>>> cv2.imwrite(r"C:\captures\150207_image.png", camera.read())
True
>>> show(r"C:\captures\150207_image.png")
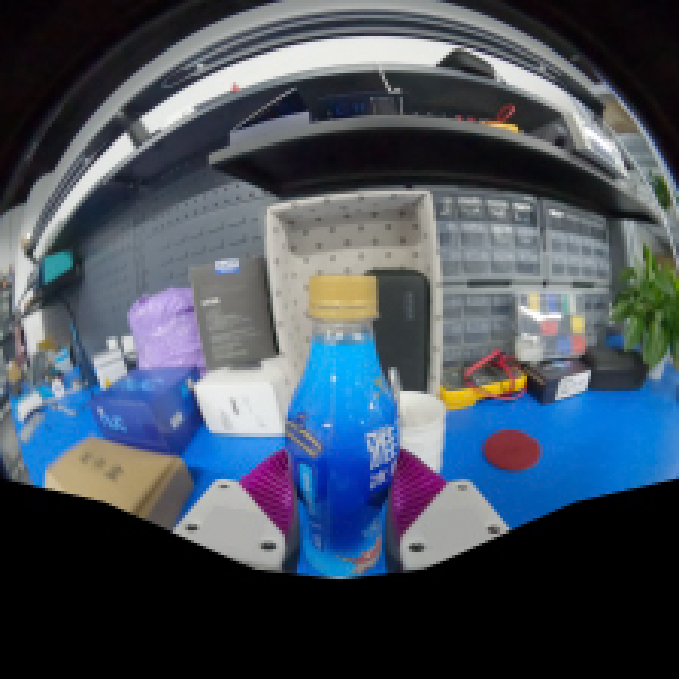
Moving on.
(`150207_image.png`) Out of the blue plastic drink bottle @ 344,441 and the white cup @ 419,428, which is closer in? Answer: the blue plastic drink bottle
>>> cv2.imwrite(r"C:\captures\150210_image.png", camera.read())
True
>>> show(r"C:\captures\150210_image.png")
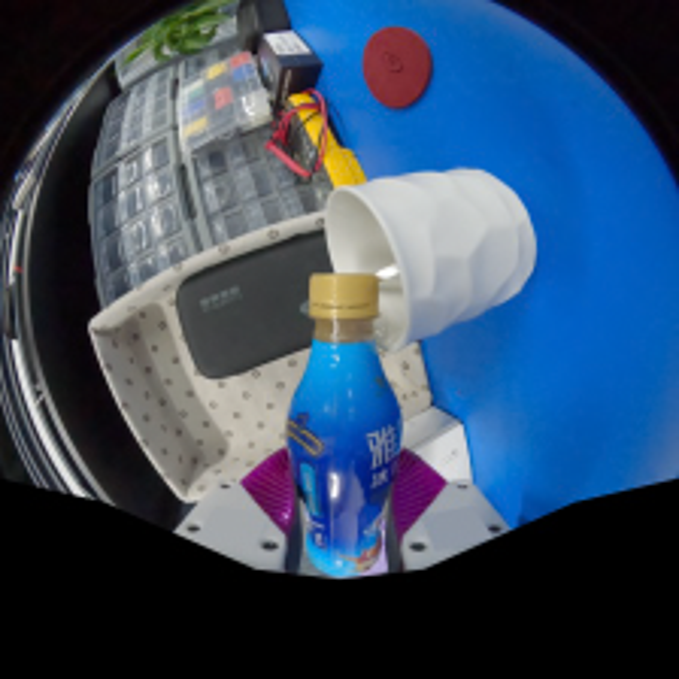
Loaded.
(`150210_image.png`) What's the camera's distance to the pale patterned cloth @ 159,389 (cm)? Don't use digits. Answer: twenty-nine centimetres
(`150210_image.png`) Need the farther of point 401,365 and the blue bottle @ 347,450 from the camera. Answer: point 401,365
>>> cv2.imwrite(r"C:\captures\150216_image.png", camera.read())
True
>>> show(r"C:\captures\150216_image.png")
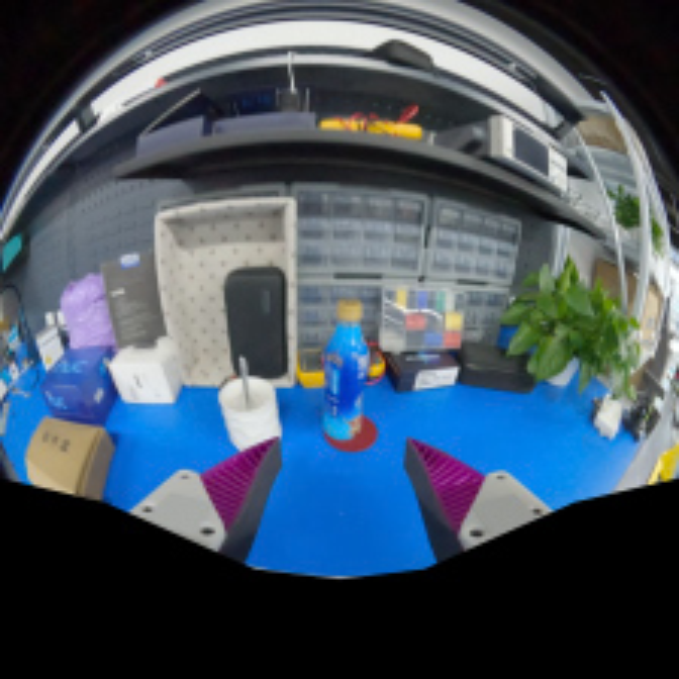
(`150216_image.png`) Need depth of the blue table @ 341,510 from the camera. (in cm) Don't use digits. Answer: twenty-nine centimetres
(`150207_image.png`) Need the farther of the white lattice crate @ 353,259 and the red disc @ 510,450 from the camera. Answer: the white lattice crate
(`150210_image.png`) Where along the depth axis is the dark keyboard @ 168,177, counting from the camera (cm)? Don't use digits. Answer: twenty-six centimetres
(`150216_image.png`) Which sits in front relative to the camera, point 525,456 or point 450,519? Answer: point 450,519
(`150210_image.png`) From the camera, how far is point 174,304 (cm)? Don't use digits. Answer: twenty-eight centimetres
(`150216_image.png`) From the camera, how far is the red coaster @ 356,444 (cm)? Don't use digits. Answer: thirty-nine centimetres
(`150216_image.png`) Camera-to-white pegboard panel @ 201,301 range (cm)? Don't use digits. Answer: forty-nine centimetres
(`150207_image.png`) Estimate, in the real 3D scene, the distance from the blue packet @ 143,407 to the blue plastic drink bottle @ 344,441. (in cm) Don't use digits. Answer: thirty-six centimetres
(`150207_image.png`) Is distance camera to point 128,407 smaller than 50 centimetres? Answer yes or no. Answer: yes
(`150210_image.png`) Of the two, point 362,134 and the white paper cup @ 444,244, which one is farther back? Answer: point 362,134
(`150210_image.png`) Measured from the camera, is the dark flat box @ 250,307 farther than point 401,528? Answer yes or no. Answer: yes
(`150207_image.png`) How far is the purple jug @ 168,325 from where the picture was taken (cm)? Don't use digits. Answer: forty-five centimetres
